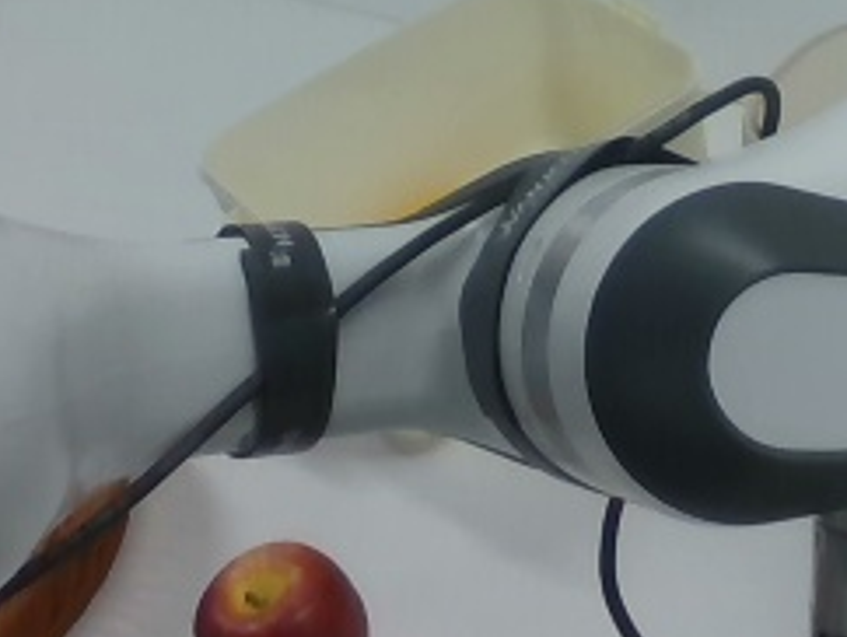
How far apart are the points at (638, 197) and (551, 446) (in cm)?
7.4
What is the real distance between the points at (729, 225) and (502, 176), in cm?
13.6
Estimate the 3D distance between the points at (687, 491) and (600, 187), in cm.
9.4
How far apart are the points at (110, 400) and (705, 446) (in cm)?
15.6
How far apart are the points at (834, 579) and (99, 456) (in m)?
0.205
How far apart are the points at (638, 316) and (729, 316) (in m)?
0.023
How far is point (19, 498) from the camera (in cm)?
47.9
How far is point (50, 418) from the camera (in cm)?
49.2
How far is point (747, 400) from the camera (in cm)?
52.9
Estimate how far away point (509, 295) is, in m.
0.588
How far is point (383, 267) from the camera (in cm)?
62.6
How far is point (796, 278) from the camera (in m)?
0.532
